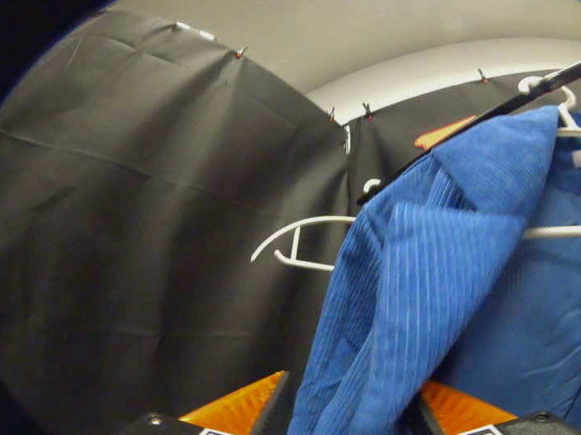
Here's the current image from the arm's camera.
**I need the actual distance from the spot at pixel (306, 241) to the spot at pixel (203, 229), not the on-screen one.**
32 cm

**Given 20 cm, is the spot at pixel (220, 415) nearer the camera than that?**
yes

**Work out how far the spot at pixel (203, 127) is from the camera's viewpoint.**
65 cm

